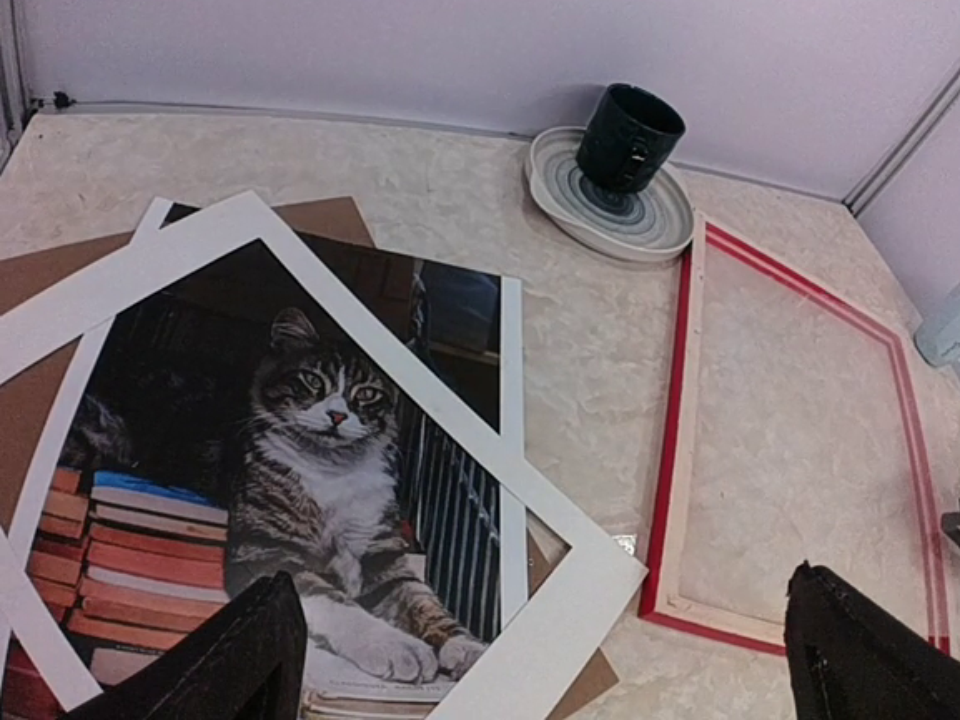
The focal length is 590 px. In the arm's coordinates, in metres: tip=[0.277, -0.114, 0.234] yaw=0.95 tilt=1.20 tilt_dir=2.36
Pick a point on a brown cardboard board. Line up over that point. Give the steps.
Brown cardboard board: at (335, 220)
Where the gripper would land: (377, 693)
Error right in the image ≈ -0.080 m
Error up in the image ≈ 0.325 m
Image right, in the arm's axes = (cos(yaw), sin(yaw)) = (cos(0.95), sin(0.95)) = (0.582, 0.813)
Image up, in the arm's axes = (-sin(yaw), cos(yaw)) = (-0.813, 0.582)
Move = error right × image right + error up × image up = -0.080 × (0.582, 0.813) + 0.325 × (-0.813, 0.582) = (-0.311, 0.124) m
Goal = tip + move = (0.277, -0.114) + (-0.311, 0.124) = (-0.034, 0.010) m
Distance to move = √((-0.311)² + 0.124²) = 0.335 m
Already lined up (within 0.02 m)? 0.335 ≥ 0.02, so no
